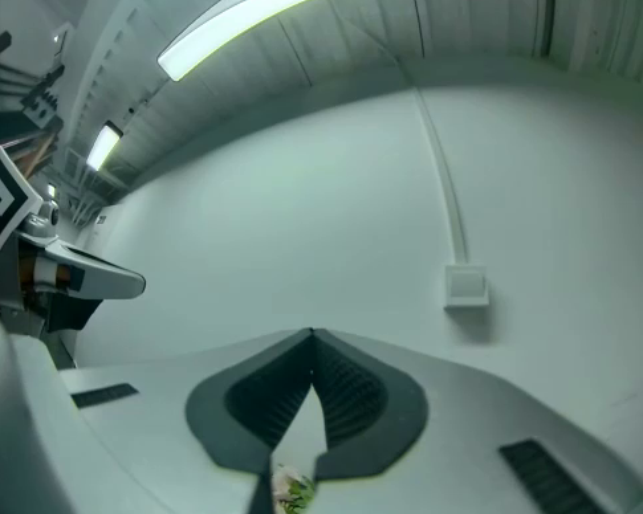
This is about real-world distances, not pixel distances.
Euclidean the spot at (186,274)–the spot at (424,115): 1.154 metres
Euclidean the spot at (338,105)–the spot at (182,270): 1.066 metres
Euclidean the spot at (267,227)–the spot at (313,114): 0.645 metres
